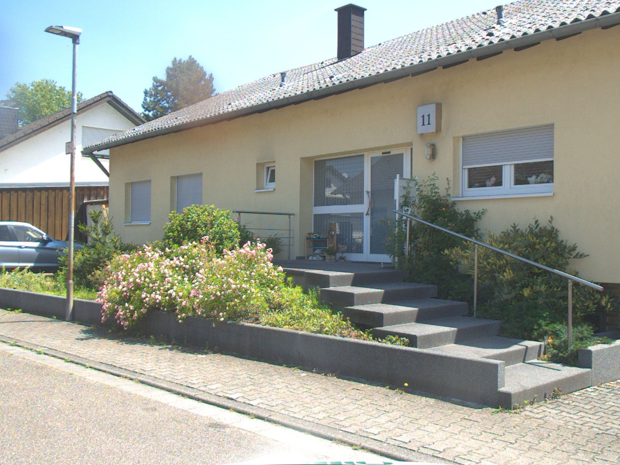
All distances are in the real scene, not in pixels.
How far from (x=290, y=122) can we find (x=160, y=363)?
23.2 feet

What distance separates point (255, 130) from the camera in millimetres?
14110

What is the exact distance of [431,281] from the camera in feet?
29.7

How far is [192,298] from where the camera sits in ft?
28.5

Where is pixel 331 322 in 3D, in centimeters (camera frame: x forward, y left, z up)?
(738, -25, -101)

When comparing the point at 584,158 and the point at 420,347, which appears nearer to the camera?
the point at 420,347

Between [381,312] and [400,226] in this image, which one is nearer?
[381,312]

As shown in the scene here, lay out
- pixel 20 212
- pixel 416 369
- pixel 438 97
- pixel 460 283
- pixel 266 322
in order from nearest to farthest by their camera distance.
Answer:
1. pixel 416 369
2. pixel 266 322
3. pixel 460 283
4. pixel 438 97
5. pixel 20 212

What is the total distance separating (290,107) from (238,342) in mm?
6471

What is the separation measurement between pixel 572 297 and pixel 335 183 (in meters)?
6.13

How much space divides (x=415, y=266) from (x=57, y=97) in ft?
250

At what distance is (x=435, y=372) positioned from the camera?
6067 millimetres

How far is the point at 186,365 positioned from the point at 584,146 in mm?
5896

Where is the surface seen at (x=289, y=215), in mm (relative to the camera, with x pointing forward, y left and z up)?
(13169, 430, 349)

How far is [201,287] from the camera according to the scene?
8631 mm

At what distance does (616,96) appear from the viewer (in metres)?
8.19

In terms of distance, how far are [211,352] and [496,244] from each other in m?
4.01

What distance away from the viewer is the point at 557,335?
7.32m

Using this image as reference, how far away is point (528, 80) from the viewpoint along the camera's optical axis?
9133 millimetres

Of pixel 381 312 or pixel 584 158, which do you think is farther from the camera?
pixel 584 158

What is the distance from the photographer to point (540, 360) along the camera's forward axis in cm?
680

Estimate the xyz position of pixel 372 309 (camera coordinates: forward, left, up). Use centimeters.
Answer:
(735, -74, -87)

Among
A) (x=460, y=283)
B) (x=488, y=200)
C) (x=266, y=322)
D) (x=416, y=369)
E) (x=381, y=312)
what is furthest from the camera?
(x=488, y=200)
